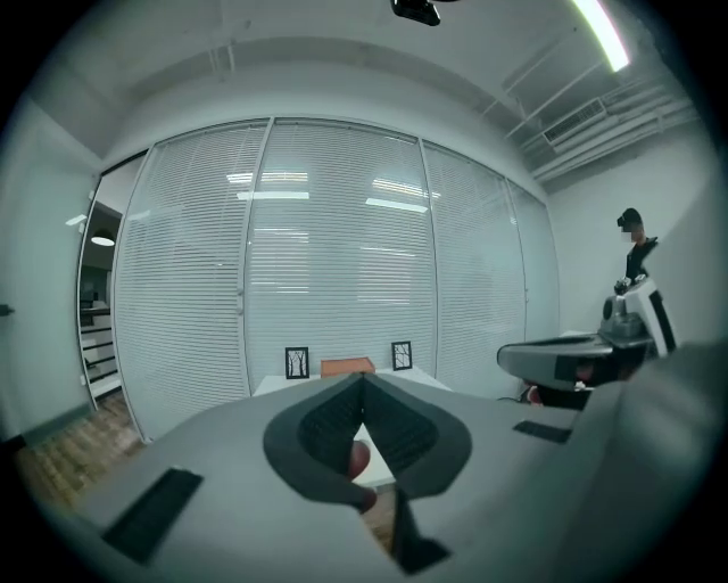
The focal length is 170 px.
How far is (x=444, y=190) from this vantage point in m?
1.085

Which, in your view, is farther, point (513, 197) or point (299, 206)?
point (513, 197)

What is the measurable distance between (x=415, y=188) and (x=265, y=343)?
127.4 cm

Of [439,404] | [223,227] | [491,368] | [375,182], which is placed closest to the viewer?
[439,404]

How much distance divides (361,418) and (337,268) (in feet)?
2.638

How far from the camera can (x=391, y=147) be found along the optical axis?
3.314 ft

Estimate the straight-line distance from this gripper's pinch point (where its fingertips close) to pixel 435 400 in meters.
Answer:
0.048

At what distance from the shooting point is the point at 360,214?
91.5 cm

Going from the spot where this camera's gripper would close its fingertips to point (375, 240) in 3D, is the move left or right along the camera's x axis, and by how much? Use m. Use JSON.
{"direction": "right", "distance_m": 0.055}

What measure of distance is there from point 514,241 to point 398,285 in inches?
51.30

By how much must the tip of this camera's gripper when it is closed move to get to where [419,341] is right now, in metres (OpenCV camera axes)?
(0.309, 0.249, 0.841)

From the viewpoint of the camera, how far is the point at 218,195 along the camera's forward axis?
73.0 cm

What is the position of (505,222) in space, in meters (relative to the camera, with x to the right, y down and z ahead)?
(1.281, -0.604, 1.247)

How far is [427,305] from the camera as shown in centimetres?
97.6

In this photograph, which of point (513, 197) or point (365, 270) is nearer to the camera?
point (365, 270)

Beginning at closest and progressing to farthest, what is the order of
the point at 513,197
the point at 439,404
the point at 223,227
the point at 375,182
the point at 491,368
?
1. the point at 439,404
2. the point at 223,227
3. the point at 375,182
4. the point at 491,368
5. the point at 513,197

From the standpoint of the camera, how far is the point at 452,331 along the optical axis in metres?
1.010

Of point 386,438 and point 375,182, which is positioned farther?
point 375,182

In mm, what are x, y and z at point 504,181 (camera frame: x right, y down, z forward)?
(1465, -1127, 1328)

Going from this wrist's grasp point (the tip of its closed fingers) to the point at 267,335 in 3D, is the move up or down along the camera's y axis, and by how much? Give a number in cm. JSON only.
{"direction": "down", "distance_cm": 17.4}

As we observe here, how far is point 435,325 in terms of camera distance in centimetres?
98.2

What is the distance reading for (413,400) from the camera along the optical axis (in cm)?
7.1

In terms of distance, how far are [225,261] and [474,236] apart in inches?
62.71

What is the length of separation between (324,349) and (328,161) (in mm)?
1082

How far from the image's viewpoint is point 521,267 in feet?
4.128

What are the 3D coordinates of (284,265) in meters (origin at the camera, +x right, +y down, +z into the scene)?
(-0.395, -0.115, 0.806)

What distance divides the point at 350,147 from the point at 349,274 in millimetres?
855
